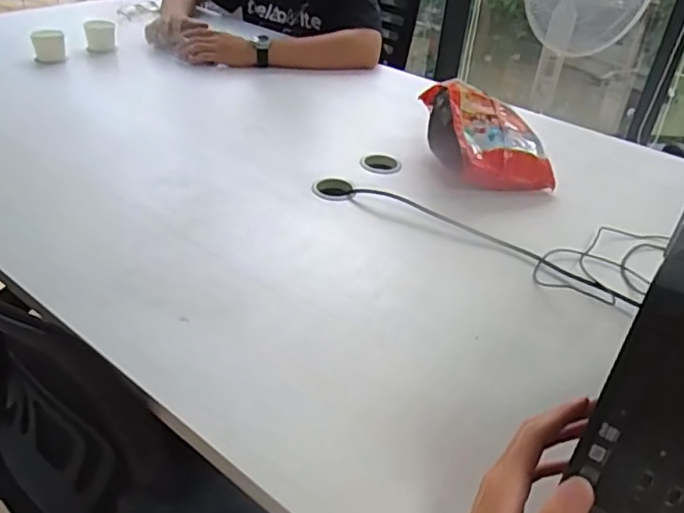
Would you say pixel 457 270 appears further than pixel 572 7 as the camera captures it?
No

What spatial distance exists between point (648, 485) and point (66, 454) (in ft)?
2.303

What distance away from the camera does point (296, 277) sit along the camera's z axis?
75.7cm

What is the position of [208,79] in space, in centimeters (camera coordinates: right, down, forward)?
(-30.5, -40.6, 135.8)

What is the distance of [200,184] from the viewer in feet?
2.974

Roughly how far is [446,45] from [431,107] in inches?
71.22

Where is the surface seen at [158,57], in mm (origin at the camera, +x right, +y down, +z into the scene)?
(-439, -476, 1422)

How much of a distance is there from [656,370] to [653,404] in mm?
21

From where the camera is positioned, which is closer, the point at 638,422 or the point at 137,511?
the point at 638,422

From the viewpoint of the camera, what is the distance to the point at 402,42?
183.1 cm

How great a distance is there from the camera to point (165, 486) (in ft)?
2.184

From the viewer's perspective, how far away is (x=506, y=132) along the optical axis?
0.963 m

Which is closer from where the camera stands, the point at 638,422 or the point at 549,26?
the point at 638,422

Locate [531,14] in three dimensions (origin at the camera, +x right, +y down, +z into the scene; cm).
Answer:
(64.1, -81.6, 200.4)

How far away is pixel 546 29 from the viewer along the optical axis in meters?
2.021

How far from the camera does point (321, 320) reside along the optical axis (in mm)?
720

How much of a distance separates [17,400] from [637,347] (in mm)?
840

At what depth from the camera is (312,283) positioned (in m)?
0.757

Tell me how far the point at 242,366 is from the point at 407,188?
1.473 feet

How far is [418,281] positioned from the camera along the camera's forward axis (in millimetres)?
772

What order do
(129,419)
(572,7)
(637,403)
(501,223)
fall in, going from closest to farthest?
1. (637,403)
2. (129,419)
3. (501,223)
4. (572,7)

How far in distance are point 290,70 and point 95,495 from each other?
102.1cm

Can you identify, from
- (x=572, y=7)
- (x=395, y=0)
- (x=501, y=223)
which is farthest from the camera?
(x=572, y=7)
